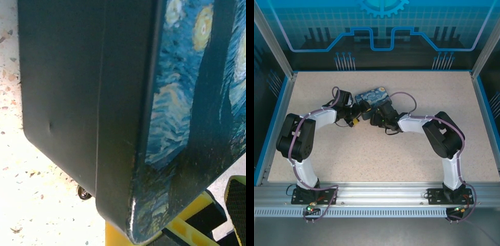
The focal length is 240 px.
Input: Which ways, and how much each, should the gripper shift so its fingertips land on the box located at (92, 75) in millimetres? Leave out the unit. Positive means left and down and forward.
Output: (+5, -47, -3)
